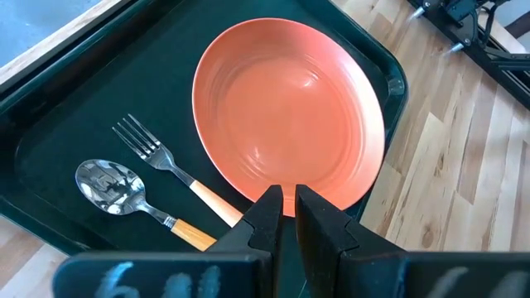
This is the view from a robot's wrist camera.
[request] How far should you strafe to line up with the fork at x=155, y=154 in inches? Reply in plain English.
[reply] The lateral move that lines the hand up with the fork at x=155, y=154 is 4.9 inches left.
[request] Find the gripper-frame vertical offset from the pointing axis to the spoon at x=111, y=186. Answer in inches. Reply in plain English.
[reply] In the gripper frame, the vertical correction needed to align with the spoon at x=111, y=186 is 2.3 inches down.
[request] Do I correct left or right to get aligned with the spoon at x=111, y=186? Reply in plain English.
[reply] To reach the spoon at x=111, y=186, the hand has to go left.
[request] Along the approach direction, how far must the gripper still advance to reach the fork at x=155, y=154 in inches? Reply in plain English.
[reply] The axial distance from the jaws to the fork at x=155, y=154 is 6.3 inches.
